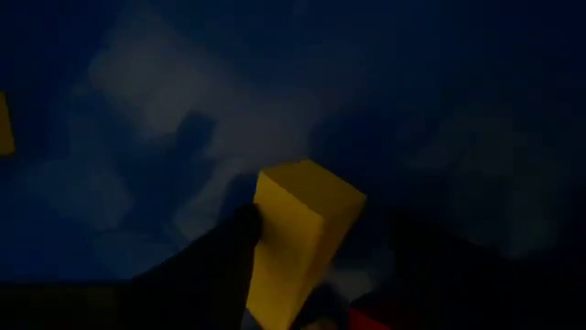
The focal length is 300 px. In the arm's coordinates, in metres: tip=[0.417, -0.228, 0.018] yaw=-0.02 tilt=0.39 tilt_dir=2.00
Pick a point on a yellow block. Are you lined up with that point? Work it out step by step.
Yellow block: pixel (302, 238)
Where the gripper would land: (325, 216)
Offset right in the picture ≈ -0.005 m
Offset up in the picture ≈ -0.004 m
Picture right, in the arm's axes = (cos(yaw), sin(yaw)) = (cos(-0.02), sin(-0.02)) = (1.000, -0.020)
Picture up, in the arm's axes = (-sin(yaw), cos(yaw)) = (0.020, 1.000)
Move = offset right * picture right + offset up * picture up = -0.005 * (1.000, -0.020) + (-0.004) * (0.020, 1.000) = (-0.005, -0.004) m
New position = tip + move = (0.417, -0.228) + (-0.005, -0.004) = (0.412, -0.232) m
Length of the move = sqrt((-0.005)^2 + (-0.004)^2) = 0.006 m
Lined up (within 0.02 m)? 0.006 < 0.02, so yes
